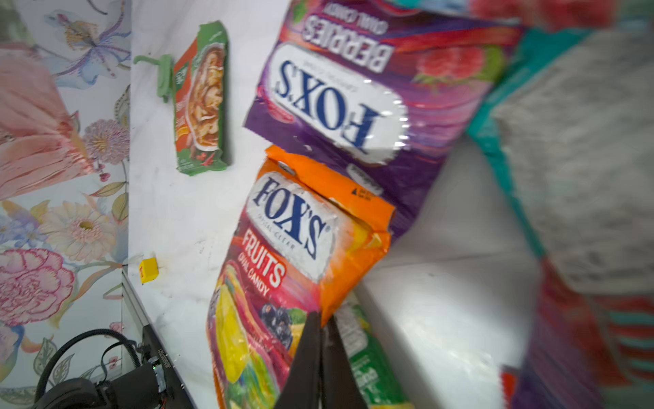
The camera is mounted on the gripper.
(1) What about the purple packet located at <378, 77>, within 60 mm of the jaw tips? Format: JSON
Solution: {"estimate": false}
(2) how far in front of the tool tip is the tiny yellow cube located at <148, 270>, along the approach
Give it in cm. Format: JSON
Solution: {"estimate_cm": 22.9}
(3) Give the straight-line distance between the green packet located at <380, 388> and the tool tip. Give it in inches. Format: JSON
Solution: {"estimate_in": 1.9}
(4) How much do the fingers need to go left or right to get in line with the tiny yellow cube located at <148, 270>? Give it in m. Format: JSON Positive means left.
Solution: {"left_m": 0.281}
